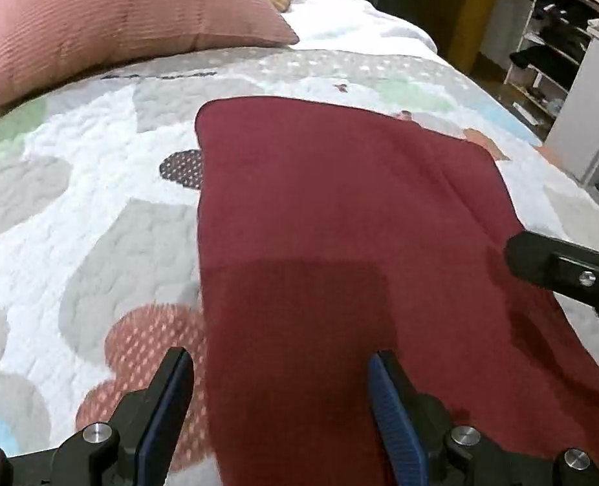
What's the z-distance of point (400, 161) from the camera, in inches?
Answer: 8.0
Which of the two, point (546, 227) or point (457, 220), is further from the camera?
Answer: point (546, 227)
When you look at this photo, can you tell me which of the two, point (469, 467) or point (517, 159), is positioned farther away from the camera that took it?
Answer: point (517, 159)
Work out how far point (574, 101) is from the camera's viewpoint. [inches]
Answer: 50.8
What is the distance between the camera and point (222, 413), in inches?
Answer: 4.7
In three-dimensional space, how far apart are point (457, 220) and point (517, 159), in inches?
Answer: 10.1
